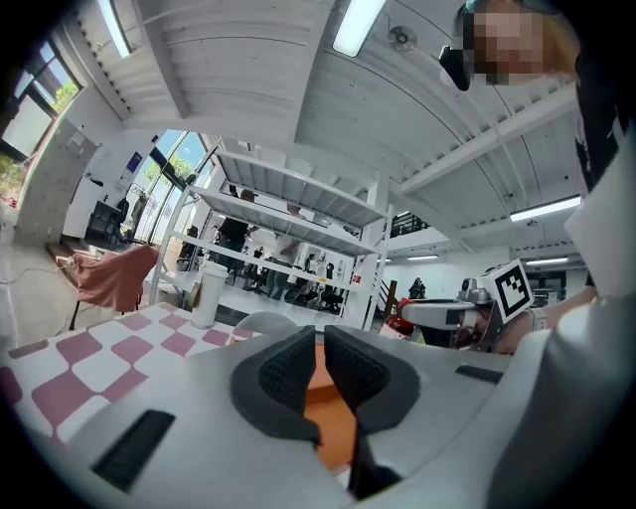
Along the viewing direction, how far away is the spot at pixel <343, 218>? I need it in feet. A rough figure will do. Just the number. 6
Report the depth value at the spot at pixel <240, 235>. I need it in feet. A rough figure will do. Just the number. 6
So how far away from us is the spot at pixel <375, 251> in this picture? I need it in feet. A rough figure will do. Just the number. 5
